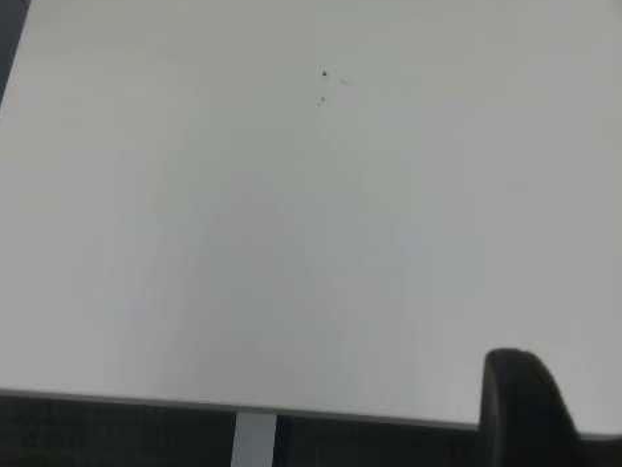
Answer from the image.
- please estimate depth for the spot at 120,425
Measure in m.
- 1.244 m.
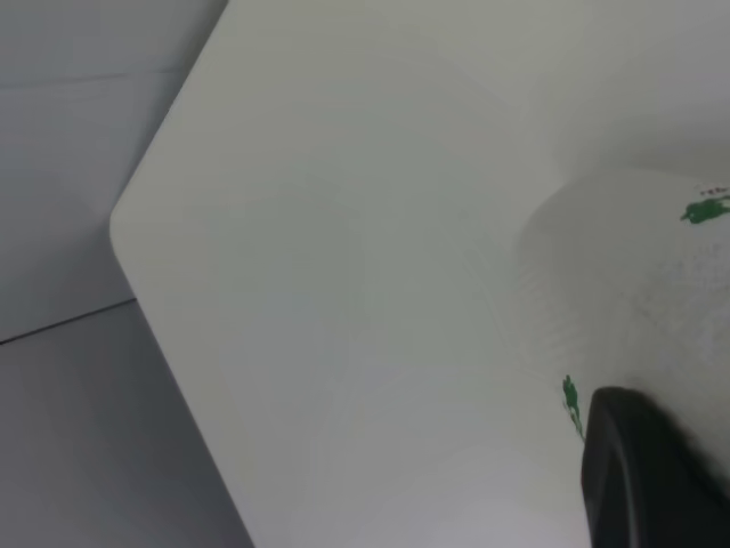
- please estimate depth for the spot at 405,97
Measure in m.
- 0.318 m.
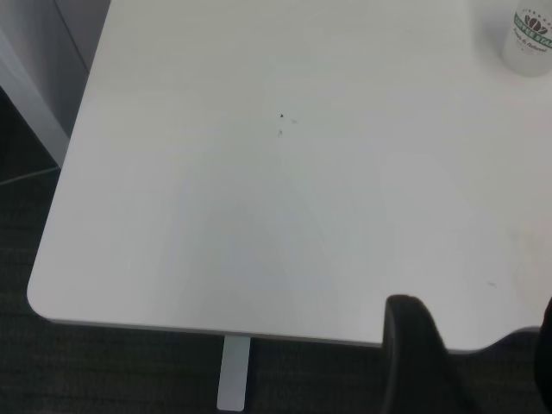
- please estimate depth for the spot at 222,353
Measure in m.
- 1.228 m.
